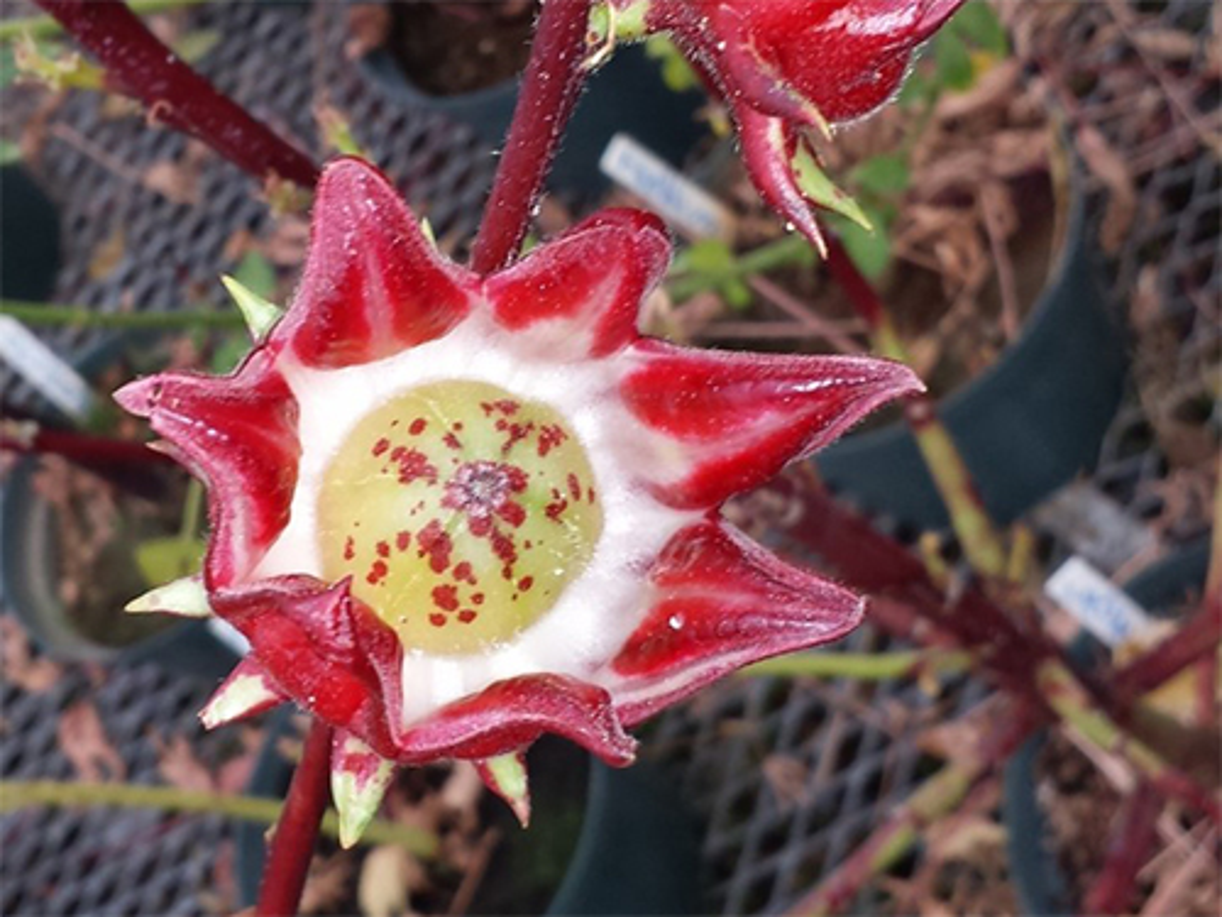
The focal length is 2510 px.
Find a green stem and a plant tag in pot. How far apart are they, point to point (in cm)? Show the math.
Green stem: pixel (861, 666), depth ≈ 25.2 cm
Plant tag in pot: pixel (665, 189), depth ≈ 28.1 cm
Gap in the image plane ≈ 5.4 cm
Depth gap = 28.1 − 25.2 = 2.9 cm
Distance = √(gap in the image plane² + depth gap²) = √(5.4² + 2.9²) = 6.1 cm
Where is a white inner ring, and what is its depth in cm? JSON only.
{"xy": [609, 460], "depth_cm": 16.8}
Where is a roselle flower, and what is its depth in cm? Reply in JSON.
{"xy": [492, 497], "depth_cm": 16.5}
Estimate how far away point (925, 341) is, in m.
0.290
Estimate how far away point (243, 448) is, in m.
0.152
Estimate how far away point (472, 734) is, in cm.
14.9
